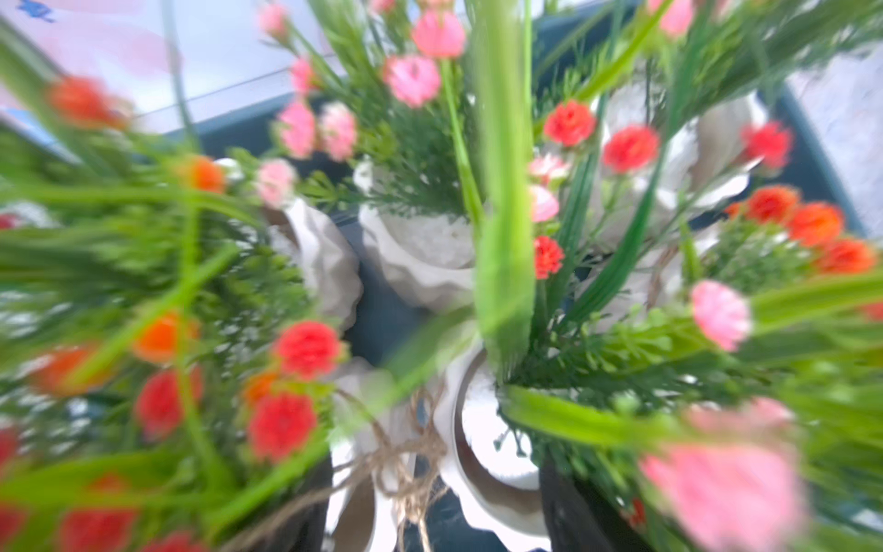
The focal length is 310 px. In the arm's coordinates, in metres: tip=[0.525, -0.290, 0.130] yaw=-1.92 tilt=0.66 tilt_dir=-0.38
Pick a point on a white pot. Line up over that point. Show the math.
White pot: at (433, 286)
Where the gripper would land: (433, 429)
Gap right in the image ≈ 0.000 m
Gap up in the image ≈ 0.054 m
Image right, in the arm's axes = (cos(yaw), sin(yaw)) = (cos(-1.92), sin(-1.92)) = (-0.342, -0.940)
Image up, in the arm's axes = (-sin(yaw), cos(yaw)) = (0.940, -0.342)
Move = gap right · image right + gap up · image up = 0.000 · (-0.342, -0.940) + 0.054 · (0.940, -0.342) = (0.051, -0.018) m
Target = tip + move = (0.525, -0.290) + (0.051, -0.018) = (0.576, -0.308) m
Distance to move = √(0.051² + (-0.018)²) = 0.054 m
Lined up to begin with (within 0.02 m)? 0.054 ≥ 0.02, so no
